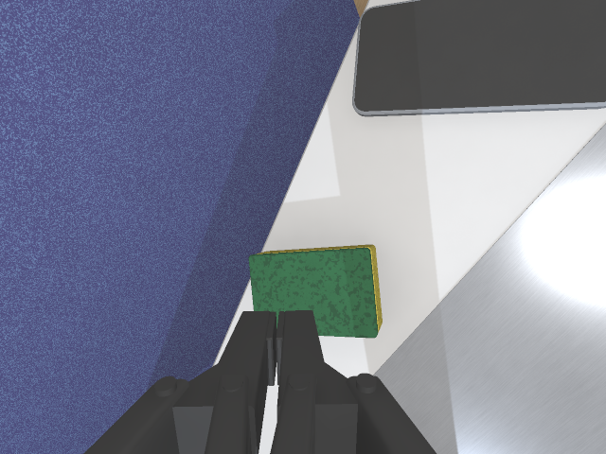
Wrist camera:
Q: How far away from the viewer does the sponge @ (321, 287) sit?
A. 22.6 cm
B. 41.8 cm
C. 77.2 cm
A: A.
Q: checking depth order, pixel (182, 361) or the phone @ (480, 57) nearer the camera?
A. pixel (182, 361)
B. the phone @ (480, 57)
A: B.
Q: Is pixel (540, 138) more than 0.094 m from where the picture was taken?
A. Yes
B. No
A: A.
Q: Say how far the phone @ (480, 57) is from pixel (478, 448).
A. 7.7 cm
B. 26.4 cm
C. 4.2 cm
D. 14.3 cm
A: B.
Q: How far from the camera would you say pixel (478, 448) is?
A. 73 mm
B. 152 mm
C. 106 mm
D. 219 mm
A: D.
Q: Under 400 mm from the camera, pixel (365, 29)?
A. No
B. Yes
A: B.
